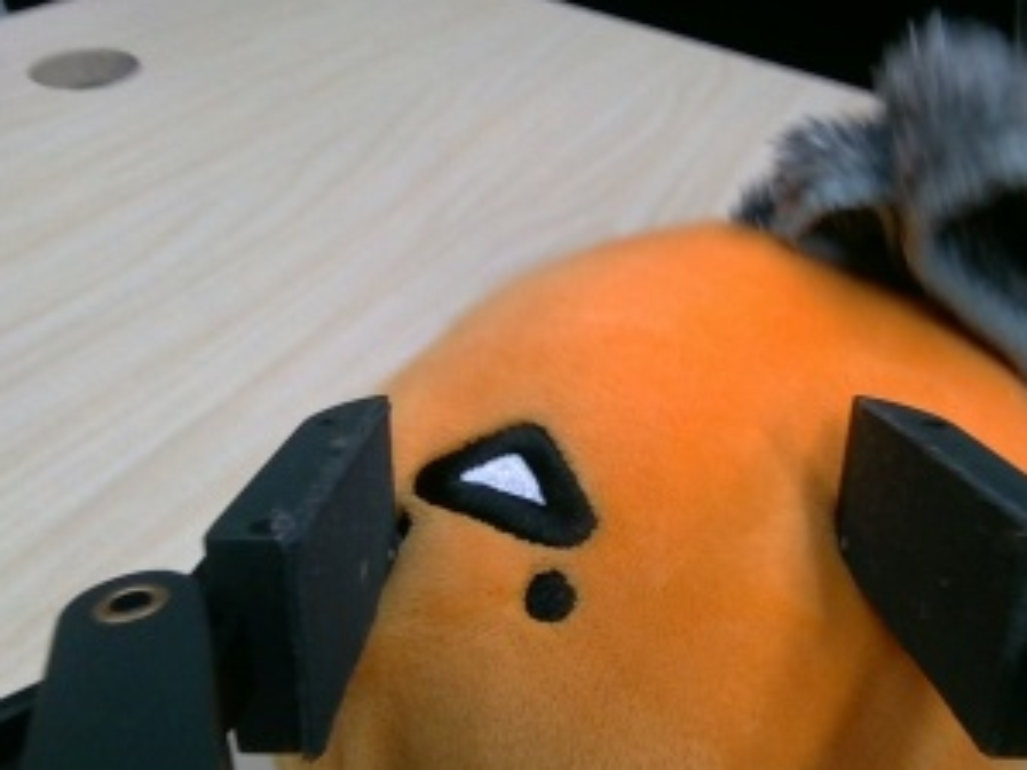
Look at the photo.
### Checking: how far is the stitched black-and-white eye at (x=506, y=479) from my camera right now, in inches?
3.9 inches

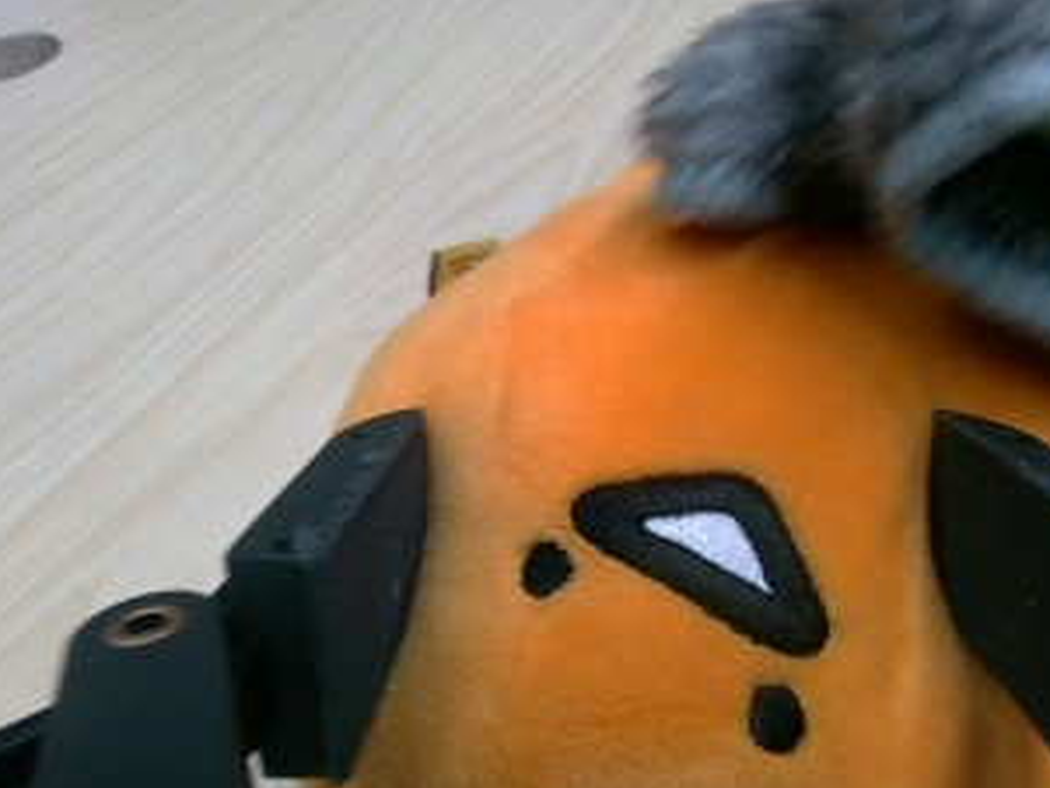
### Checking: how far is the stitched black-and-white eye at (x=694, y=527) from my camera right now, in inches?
3.5 inches

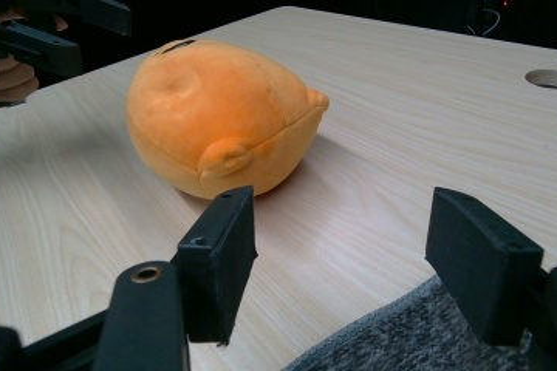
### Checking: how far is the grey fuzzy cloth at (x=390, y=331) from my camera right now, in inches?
6.1 inches

